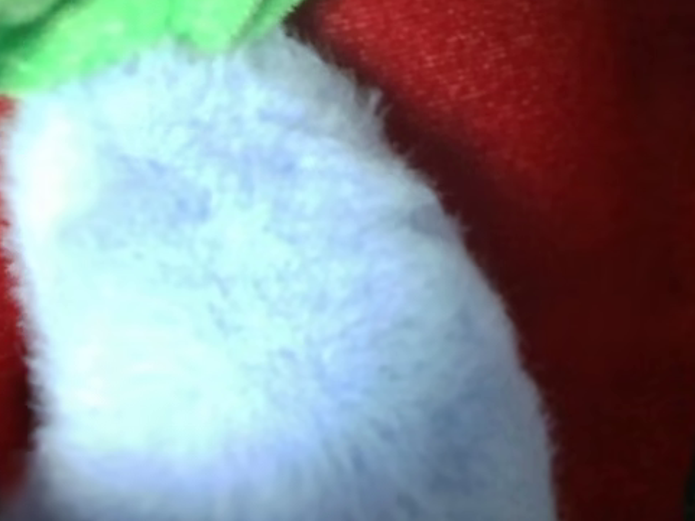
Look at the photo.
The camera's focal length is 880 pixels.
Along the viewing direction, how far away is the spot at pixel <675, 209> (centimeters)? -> ~14.5 centimeters.
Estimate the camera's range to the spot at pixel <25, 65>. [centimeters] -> ~10.3 centimeters.
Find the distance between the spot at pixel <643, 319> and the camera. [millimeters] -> ~151 millimeters.
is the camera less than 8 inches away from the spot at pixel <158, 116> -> Yep.
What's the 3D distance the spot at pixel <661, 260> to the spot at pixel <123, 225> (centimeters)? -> ~9.1 centimeters.
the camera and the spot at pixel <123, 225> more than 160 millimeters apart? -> Nope.
